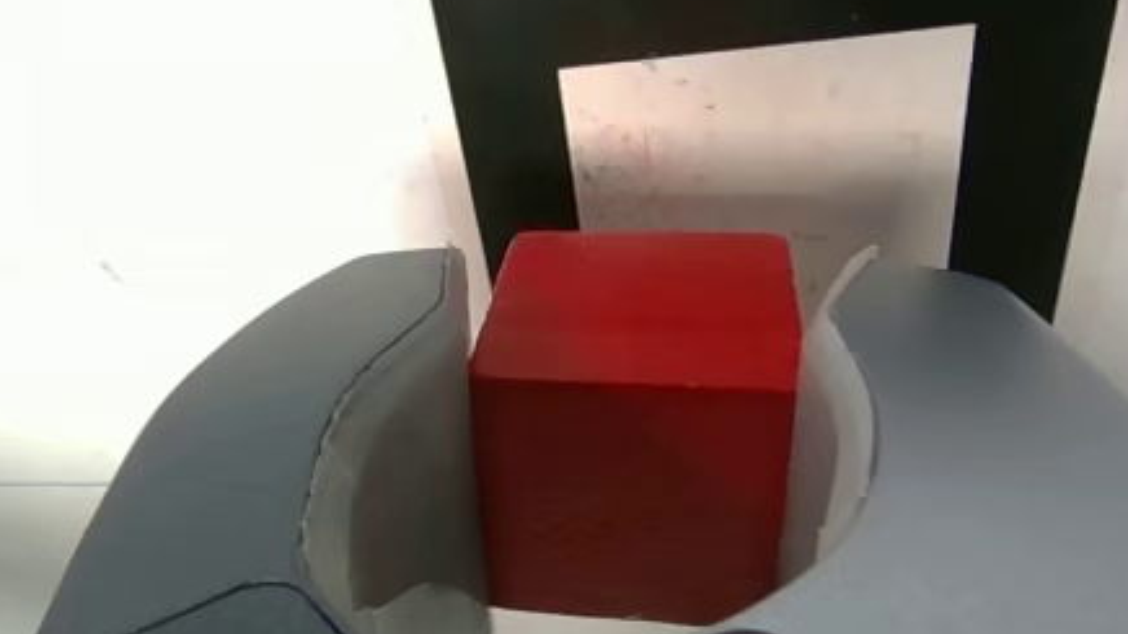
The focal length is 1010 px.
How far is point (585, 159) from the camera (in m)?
0.169
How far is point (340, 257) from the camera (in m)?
0.190
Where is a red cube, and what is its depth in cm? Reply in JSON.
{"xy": [637, 415], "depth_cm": 11.1}
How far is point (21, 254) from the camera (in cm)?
20.3
